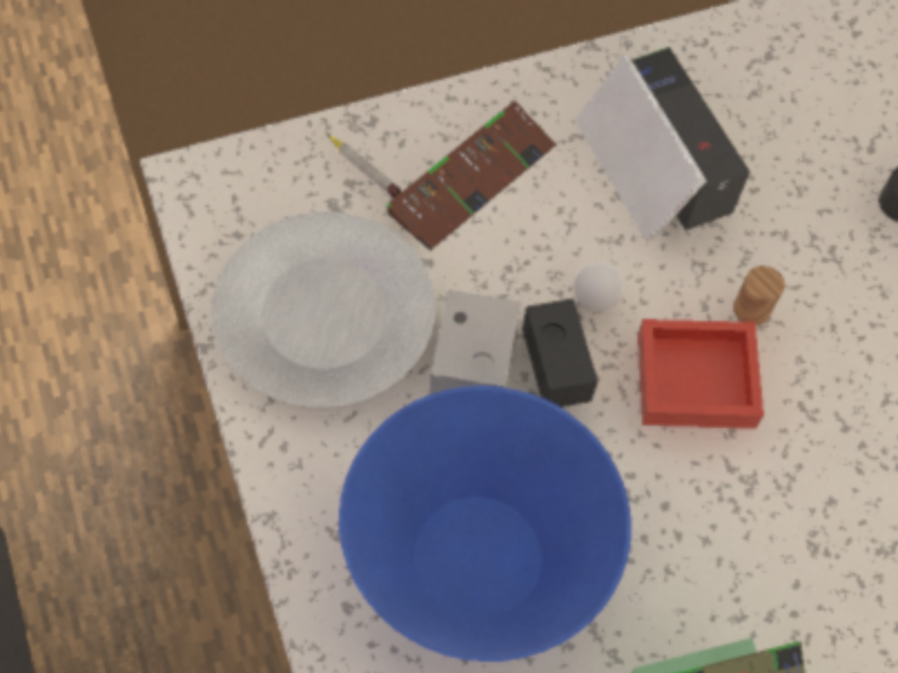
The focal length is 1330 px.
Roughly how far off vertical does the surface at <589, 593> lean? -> about 29 deg
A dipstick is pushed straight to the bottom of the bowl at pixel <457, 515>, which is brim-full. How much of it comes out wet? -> about 8.2 centimetres
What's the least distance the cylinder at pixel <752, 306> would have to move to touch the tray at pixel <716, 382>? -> about 1.1 centimetres
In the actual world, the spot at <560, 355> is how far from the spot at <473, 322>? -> about 7.1 centimetres
